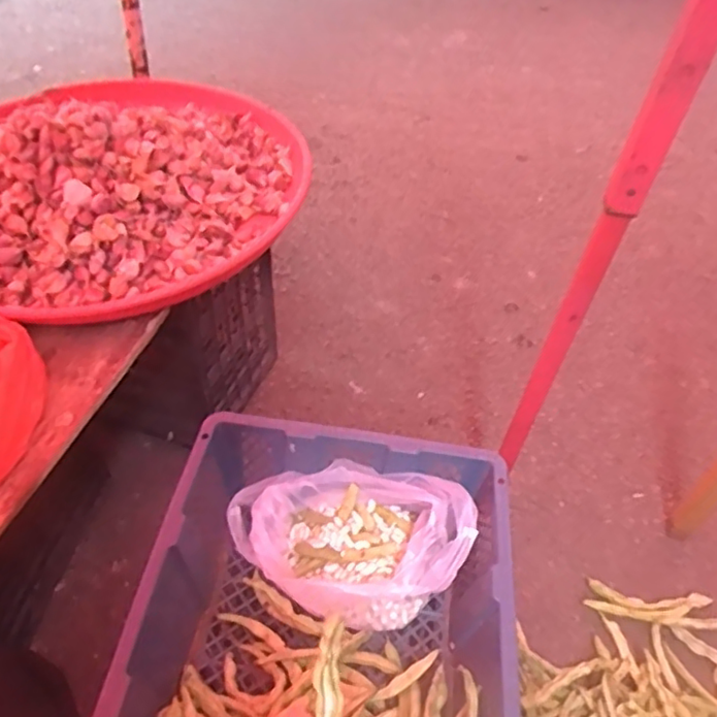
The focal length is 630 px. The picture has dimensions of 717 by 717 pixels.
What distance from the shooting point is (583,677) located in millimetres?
931

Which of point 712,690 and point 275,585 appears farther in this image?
point 712,690

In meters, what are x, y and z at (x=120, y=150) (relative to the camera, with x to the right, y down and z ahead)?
(-0.330, -0.288, 0.870)

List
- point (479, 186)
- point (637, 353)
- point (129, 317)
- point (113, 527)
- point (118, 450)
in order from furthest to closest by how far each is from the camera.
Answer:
point (479, 186)
point (637, 353)
point (118, 450)
point (113, 527)
point (129, 317)

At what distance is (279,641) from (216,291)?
1.954ft

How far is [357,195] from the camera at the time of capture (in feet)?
6.018

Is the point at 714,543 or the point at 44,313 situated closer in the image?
the point at 44,313

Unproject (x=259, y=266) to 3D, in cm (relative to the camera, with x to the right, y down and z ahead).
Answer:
(-18.9, -17.4, 119.8)

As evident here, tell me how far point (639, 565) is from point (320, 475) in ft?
2.156

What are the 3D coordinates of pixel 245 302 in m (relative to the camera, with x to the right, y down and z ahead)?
(-0.214, -0.104, 1.184)

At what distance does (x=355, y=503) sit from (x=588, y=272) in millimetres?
376

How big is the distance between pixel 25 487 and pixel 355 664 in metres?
0.405

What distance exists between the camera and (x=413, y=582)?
68.3cm

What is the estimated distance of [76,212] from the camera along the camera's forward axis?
2.645 ft

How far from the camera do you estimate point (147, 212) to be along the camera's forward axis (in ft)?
2.763

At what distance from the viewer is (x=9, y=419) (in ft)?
2.181

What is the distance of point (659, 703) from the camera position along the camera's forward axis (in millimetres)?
893

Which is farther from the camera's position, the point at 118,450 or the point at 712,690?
the point at 118,450

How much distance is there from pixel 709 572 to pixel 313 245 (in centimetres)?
114.6

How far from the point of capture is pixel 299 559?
74.6cm

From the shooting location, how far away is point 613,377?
1.388m

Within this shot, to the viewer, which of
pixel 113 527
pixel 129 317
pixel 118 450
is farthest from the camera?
pixel 118 450

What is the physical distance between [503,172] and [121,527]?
1.481m
